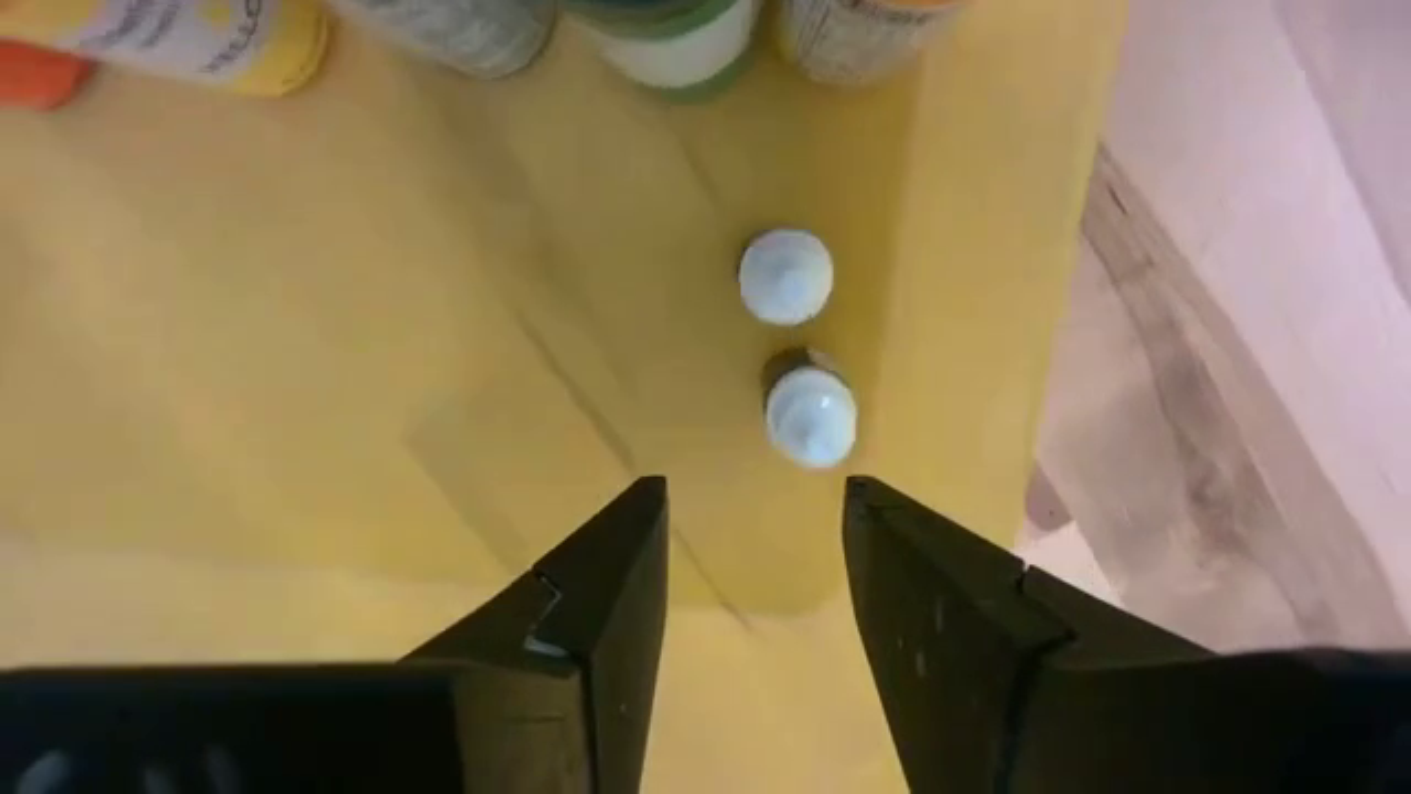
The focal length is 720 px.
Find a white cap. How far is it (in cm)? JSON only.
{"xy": [785, 265], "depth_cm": 12.3}
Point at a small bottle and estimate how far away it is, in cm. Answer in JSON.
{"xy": [243, 45], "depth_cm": 13.3}
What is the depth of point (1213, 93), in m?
0.155
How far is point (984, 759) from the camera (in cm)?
7.0
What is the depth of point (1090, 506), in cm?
17.9
